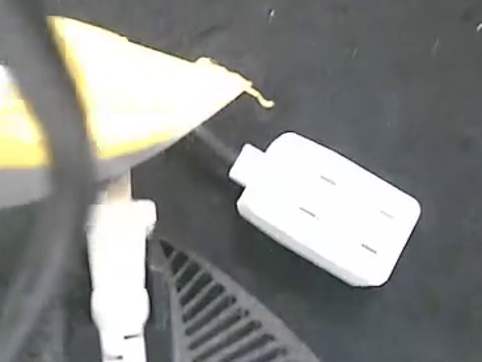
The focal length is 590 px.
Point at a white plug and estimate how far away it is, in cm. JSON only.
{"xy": [122, 308], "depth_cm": 11.9}
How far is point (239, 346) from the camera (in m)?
0.10
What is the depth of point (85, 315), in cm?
12.0
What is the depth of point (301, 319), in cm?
19.3
